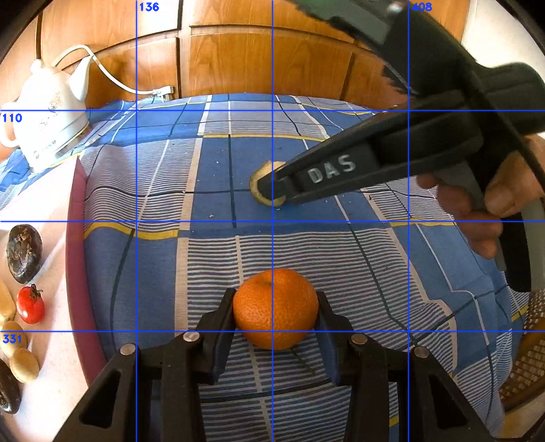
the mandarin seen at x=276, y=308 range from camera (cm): 8.4
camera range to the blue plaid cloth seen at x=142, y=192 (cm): 17.1
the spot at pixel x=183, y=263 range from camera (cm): 13.0
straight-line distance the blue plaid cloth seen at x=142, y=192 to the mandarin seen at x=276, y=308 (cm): 16.2
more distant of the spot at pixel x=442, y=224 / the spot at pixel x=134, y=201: spot at pixel x=442, y=224
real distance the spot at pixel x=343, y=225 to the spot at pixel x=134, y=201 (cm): 18.0
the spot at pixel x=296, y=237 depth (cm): 15.8
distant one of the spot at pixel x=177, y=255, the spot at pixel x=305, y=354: spot at pixel x=177, y=255
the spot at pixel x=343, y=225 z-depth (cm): 17.4
